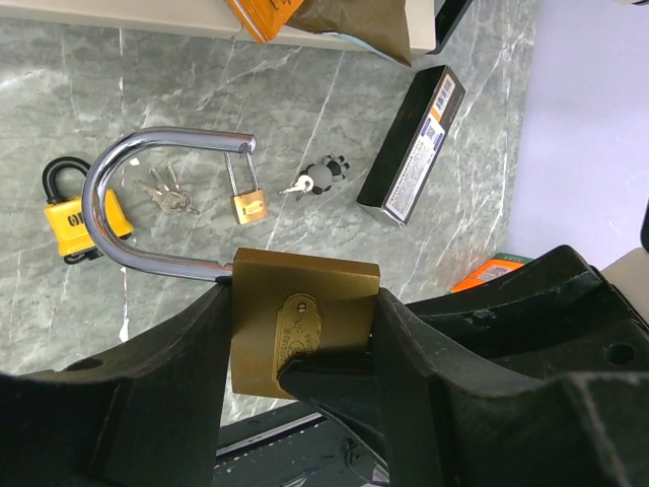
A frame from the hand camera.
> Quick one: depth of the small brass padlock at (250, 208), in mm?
~360 mm
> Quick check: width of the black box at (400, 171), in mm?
~62 mm
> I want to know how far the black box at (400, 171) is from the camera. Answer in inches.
~16.9 in
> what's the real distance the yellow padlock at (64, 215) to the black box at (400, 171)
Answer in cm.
~31.1 cm
